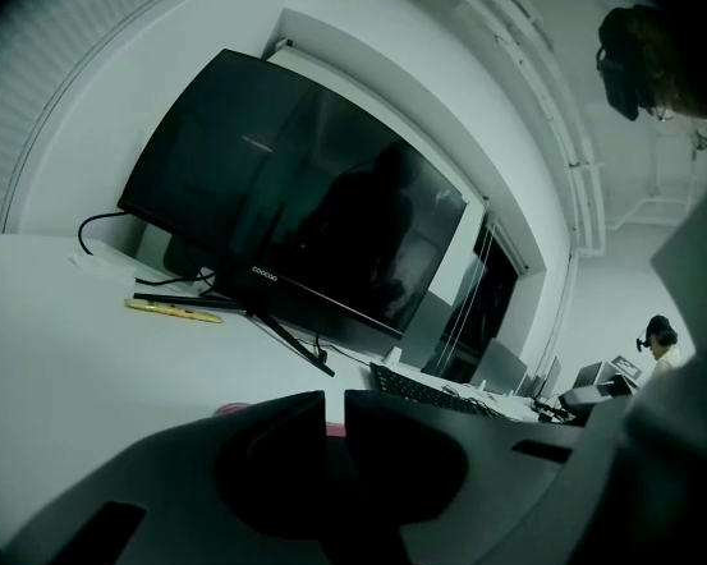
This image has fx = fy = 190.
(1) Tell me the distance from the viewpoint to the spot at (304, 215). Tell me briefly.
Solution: The camera is 307 mm from the spot at (304, 215).
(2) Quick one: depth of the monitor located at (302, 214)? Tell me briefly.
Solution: The monitor located at (302, 214) sits about 305 mm away.
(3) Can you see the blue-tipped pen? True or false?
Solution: false
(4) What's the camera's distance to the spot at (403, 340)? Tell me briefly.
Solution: 573 mm from the camera.
